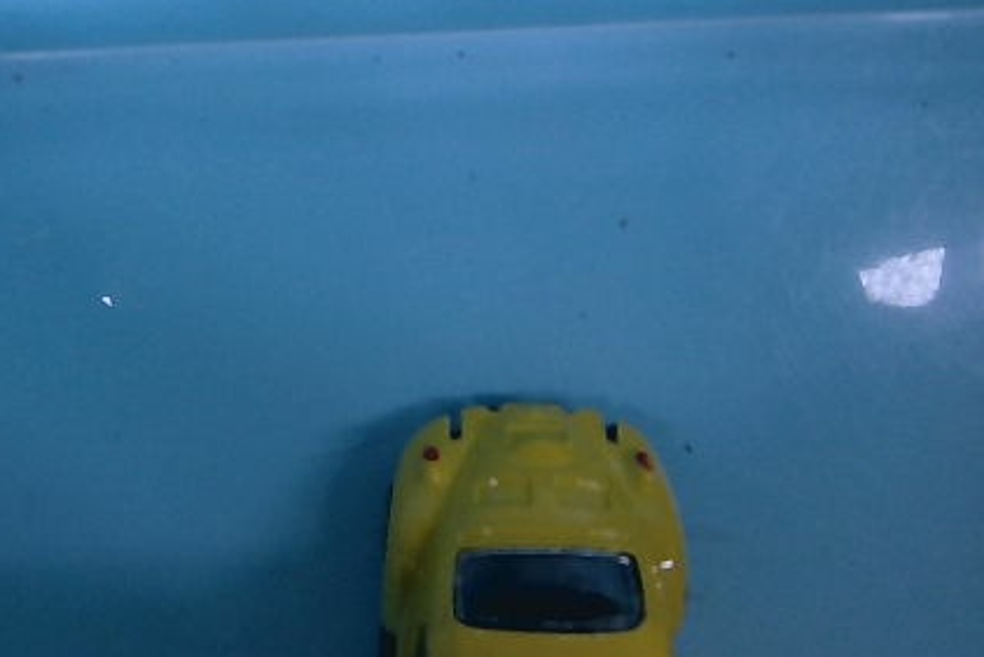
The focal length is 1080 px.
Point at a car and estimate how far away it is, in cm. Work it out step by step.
Position in the image: (536, 536)
Opposite edges: (384, 589), (683, 589)
Apparent size = 683 - 384 = 299 px
Real size ≈ 4.4 cm
Depth = focal length × real size / apparent size = 1080 × 4.4 / 299 = 15.9 cm
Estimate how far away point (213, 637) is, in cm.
18.7
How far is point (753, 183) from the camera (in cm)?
18.6
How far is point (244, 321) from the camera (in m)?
0.19
